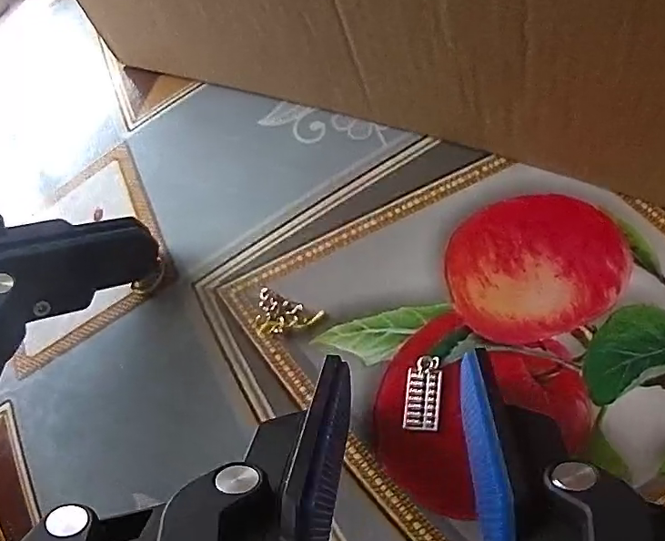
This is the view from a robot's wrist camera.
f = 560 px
Query: Less than 9 cm from the camera: is that where the surface at (141, 78) is?
Result: No
Query: Less than 3 cm from the camera: is that where the surface at (570, 488) is?
Result: No
Query: Less than 30 cm from the camera: is that where the surface at (596, 193) is?
Result: Yes
Query: Less than 30 cm from the camera: is that where the surface at (428, 209) is?
Result: Yes
Query: Less than 6 cm from the camera: is that where the surface at (404, 495) is?
Result: No
Query: Less than 10 cm from the camera: is that where the surface at (457, 253) is?
Result: No
